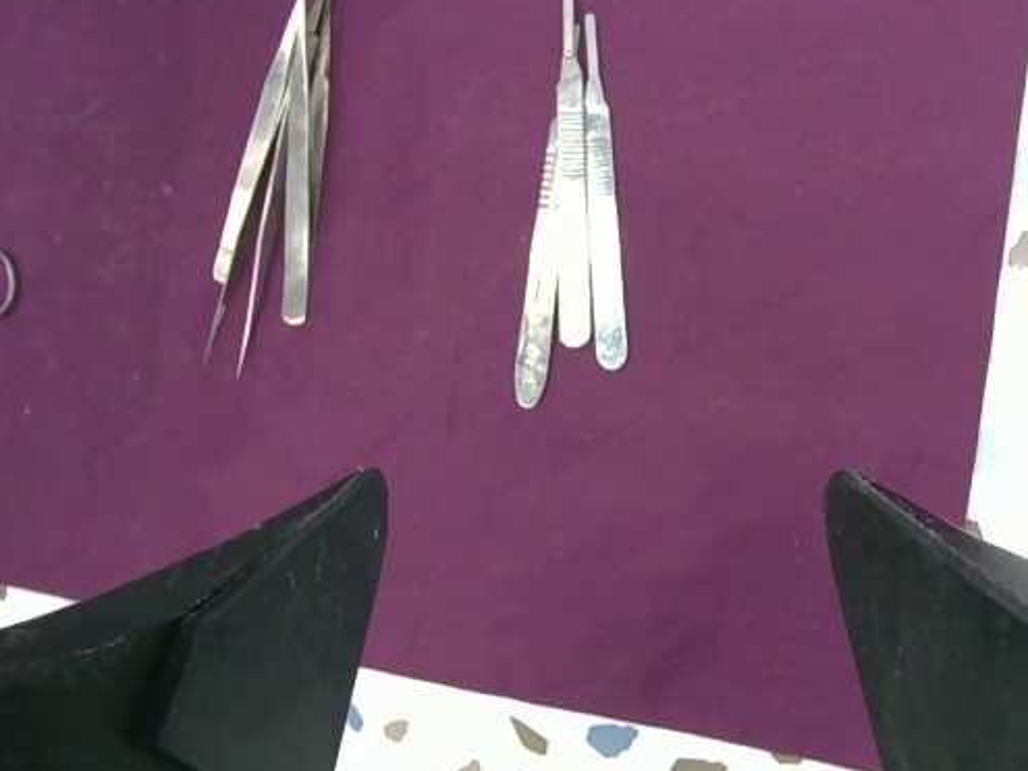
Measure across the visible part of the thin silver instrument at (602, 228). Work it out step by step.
Actual size ≈ 12.5 cm
Edge pixels: (587, 15), (613, 367)
Apparent size = √((613 - 587)² + (367 - 15)²) = 353 px
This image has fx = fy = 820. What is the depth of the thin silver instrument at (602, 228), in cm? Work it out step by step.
Depth = focal length · actual size / apparent size = 820 · 12.5 / 353 = 29.0 cm
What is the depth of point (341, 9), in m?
0.308
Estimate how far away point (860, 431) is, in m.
0.271
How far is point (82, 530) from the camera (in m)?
0.337
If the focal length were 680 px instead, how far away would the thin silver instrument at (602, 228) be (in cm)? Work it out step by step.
Depth = focal length · actual size / apparent size = 680 · 12.5 / 353 = 24.1 cm
